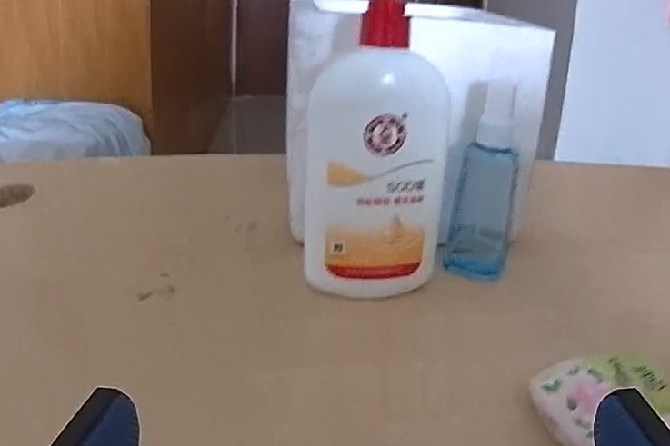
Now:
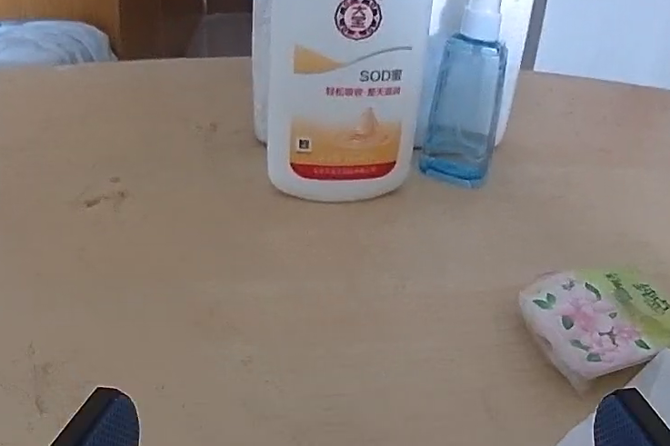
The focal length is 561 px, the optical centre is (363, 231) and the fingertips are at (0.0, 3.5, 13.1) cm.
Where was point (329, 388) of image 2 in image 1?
out of view
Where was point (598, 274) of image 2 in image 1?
[602, 359]
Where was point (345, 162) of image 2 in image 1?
[375, 263]
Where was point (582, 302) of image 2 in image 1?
[584, 386]
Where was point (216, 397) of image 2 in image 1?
out of view
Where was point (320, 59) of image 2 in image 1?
[351, 173]
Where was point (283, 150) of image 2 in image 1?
[319, 252]
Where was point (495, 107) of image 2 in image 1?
[510, 206]
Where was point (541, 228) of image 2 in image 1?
[554, 315]
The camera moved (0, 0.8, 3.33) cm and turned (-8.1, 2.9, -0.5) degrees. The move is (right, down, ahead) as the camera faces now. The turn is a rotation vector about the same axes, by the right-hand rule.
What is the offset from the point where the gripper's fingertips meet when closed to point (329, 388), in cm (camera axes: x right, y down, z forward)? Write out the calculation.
Same point in image 1: out of view, so can't triangulate
Estimated depth ≈ 19.7 cm
Right of the camera ≈ -1.2 cm
Down from the camera ≈ 5.7 cm
Offset = (right, down, depth) - fingertips = (-1.2, 5.7, 19.7) - (0.0, 3.5, 13.1) = (-1.2, 2.2, 6.6) cm
Between the fingers? no
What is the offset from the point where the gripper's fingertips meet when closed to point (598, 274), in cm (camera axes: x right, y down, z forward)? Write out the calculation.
Same point in image 1: (602, 359)
Lens distortion: too large to triangulate
Estimated depth ≈ 23.5 cm
Right of the camera ≈ 10.5 cm
Down from the camera ≈ 1.9 cm
Offset = (right, down, depth) - fingertips = (10.5, 1.9, 23.5) - (0.0, 3.5, 13.1) = (10.5, -1.6, 10.4) cm
Between the fingers? no
